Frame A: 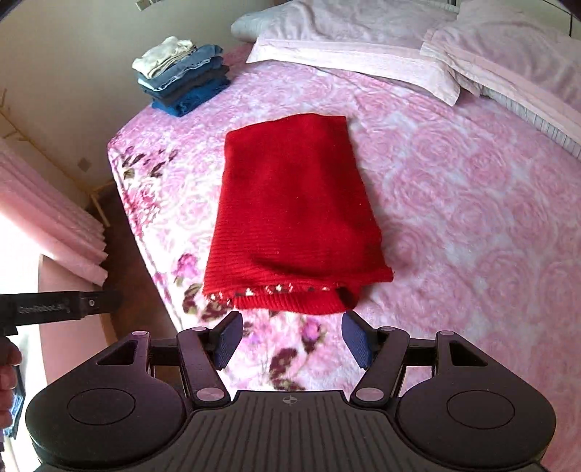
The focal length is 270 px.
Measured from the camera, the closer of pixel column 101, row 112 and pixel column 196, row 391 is pixel column 196, row 391.
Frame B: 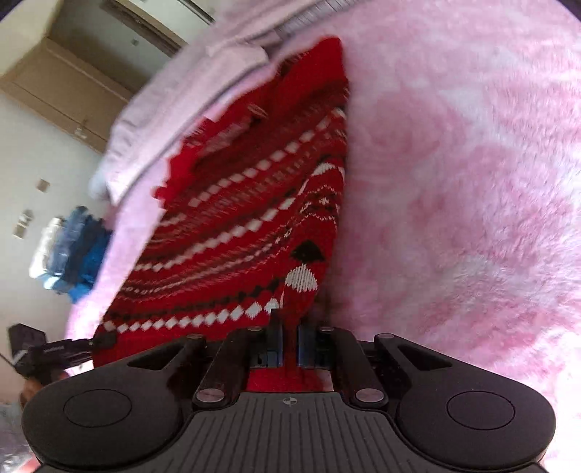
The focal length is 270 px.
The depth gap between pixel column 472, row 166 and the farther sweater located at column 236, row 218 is 0.144 m.
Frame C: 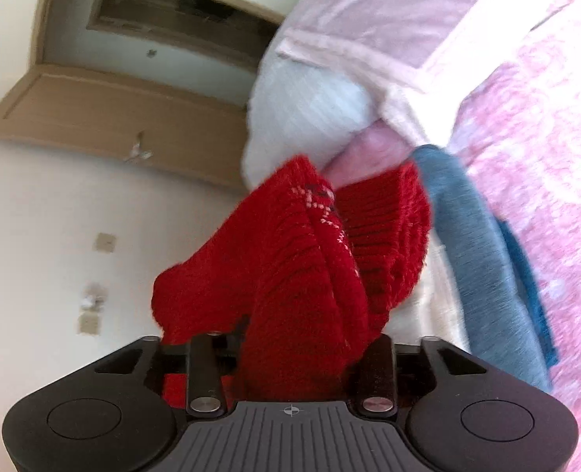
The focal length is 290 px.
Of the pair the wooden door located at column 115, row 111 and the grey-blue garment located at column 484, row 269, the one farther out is the wooden door.
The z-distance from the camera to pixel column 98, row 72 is 1.501 m.
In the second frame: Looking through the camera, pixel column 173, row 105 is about 0.636 m away.
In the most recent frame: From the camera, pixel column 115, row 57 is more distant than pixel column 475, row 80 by 1.928 m.
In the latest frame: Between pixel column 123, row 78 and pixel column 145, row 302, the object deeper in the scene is pixel column 123, row 78.
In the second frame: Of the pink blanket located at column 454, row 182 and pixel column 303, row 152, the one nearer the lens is the pink blanket located at column 454, row 182.
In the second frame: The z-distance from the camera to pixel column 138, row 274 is 0.381 m.
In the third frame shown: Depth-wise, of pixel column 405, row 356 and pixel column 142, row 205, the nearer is pixel column 405, row 356.
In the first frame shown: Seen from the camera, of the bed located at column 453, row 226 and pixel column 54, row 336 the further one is pixel column 54, row 336.
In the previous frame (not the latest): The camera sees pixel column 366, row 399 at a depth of 0.057 m.
